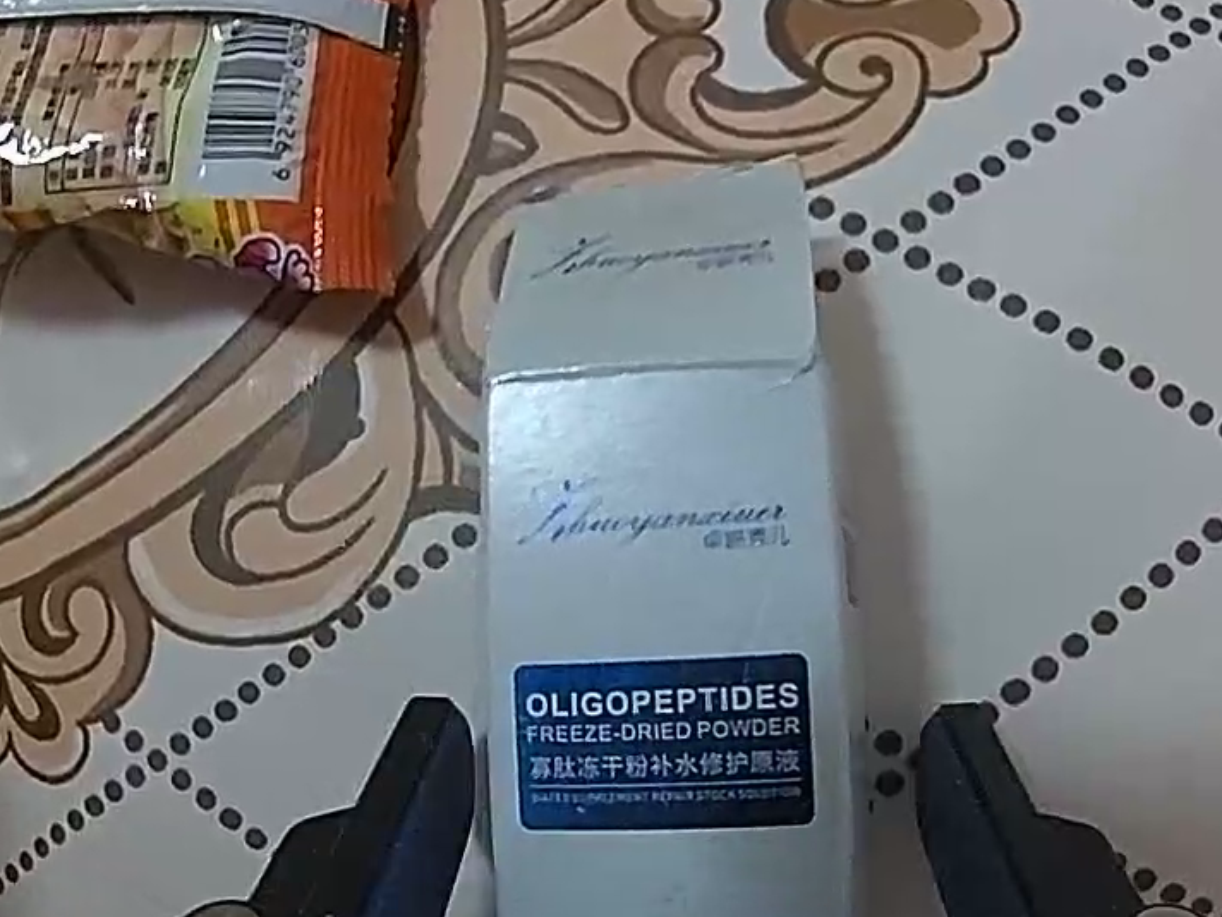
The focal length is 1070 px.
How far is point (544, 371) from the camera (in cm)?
11.2
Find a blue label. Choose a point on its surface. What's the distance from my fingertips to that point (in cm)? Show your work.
Where the fingertips would meet: at (703, 753), depth ≈ 12.9 cm
Blue label: at (618, 742), depth ≈ 10.3 cm
Ahead = object depth − fingertip depth = 10.3 − 12.9 = -2.6 cm
Right of the fingertips ≈ -0.9 cm
Down from the fingertips ≈ -0.8 cm
Distance = √(ahead² + right² + down²) = √((-2.6)² + (-0.9)² + (-0.8)²) = 2.9 cm
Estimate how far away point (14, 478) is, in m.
0.145
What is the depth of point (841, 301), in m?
0.136
